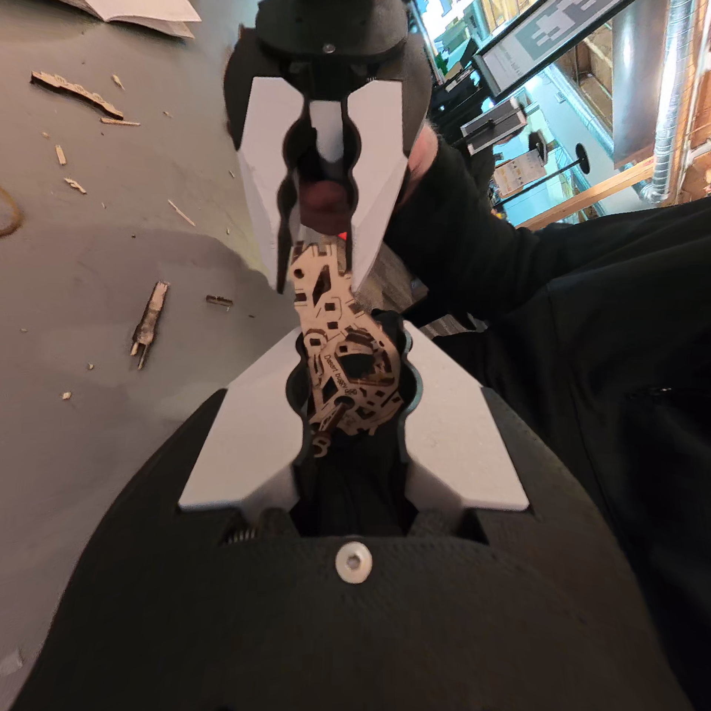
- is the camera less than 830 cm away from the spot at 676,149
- Yes
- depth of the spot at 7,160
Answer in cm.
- That's 14.4 cm.
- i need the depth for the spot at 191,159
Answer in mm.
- That's 235 mm.
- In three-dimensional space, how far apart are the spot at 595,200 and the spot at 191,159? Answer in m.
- Estimated: 5.677 m.
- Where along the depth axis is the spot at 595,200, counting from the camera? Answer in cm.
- The camera is 420.7 cm from the spot at 595,200.
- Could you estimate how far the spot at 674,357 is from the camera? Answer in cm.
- Around 22.1 cm.
